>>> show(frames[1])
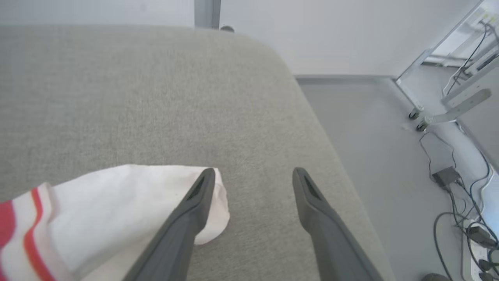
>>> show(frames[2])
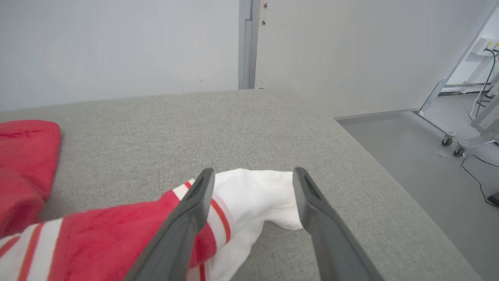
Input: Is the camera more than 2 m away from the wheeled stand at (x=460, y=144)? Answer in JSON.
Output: {"answer": false}
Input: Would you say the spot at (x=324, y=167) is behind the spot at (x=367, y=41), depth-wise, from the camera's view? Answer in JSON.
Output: {"answer": false}
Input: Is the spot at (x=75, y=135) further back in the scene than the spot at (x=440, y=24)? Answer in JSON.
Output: {"answer": false}
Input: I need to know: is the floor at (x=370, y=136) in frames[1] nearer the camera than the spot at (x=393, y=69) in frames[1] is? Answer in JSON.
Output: {"answer": true}
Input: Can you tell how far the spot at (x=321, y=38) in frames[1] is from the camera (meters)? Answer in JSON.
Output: {"answer_m": 0.628}
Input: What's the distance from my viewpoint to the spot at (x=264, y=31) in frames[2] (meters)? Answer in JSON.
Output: {"answer_m": 0.513}
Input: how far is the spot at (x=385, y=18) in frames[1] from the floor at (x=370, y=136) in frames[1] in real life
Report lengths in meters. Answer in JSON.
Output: {"answer_m": 0.433}
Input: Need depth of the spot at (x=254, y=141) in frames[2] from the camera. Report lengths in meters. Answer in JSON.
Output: {"answer_m": 0.251}
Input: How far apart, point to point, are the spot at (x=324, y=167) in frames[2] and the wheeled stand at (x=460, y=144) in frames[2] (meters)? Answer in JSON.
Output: {"answer_m": 1.043}
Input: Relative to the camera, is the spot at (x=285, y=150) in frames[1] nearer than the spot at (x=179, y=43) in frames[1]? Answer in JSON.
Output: {"answer": true}
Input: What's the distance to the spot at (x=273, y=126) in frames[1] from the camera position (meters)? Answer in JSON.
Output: {"answer_m": 0.219}
